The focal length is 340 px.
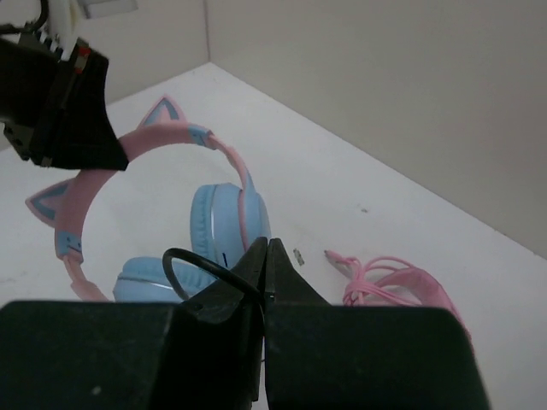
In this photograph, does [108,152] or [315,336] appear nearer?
[315,336]

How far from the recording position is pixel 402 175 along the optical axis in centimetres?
70.0

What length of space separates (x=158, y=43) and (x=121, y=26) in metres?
0.096

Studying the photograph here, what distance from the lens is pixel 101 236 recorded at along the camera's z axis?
52.5 centimetres

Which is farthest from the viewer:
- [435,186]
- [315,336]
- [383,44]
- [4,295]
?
[435,186]

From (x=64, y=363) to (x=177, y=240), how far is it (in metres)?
0.530

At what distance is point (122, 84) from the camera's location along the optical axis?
2.418 feet

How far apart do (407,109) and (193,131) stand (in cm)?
44.3

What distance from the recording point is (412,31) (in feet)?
1.744

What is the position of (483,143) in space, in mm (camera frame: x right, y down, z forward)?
(340, -99, 560)

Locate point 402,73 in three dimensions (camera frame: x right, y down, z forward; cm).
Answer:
(21.1, -22.6, 58.1)

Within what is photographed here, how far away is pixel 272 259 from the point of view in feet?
0.374

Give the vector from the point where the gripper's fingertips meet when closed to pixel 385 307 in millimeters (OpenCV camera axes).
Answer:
(16, -9, -116)

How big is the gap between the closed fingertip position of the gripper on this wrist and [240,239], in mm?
107

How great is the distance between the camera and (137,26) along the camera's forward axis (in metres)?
0.692

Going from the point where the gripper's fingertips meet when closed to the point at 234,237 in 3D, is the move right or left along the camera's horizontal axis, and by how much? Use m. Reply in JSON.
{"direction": "left", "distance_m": 0.029}

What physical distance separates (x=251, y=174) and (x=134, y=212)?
0.220 m

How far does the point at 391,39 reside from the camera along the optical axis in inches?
22.08

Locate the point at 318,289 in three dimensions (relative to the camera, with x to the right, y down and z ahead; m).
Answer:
(0.057, 0.132, 0.512)

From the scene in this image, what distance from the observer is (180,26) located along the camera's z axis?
77.5cm

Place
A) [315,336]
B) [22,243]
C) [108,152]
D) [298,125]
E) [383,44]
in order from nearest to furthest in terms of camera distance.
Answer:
[315,336] < [108,152] < [22,243] < [383,44] < [298,125]

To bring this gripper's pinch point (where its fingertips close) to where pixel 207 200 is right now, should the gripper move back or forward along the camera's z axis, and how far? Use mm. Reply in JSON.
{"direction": "forward", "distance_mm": 111}

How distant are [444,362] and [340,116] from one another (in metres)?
0.730

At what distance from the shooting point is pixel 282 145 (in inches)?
28.10

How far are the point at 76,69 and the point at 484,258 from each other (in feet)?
2.117

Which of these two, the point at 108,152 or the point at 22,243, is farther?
the point at 22,243

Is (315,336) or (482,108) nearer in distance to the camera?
(315,336)
